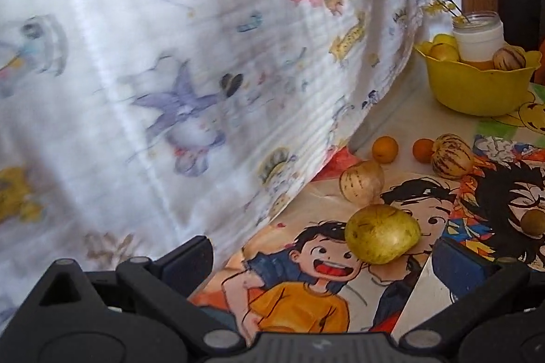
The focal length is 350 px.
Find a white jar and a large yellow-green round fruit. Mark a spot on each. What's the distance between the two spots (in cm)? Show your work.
White jar: at (478, 40), depth ~ 45.8 cm
Large yellow-green round fruit: at (382, 233), depth ~ 26.8 cm
Gap across the image ~ 30.0 cm
Depth gap = 45.8 - 26.8 = 19.0 cm
Total distance = sqrt(gap across the image**2 + depth gap**2) = sqrt(30.0**2 + 19.0**2) = 35.5 cm
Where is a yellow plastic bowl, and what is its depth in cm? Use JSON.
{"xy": [477, 86], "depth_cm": 46.3}
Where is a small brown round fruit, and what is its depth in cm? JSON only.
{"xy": [534, 221], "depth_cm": 28.8}
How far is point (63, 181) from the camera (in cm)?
13.0
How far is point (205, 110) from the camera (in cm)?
19.0
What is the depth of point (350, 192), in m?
0.351
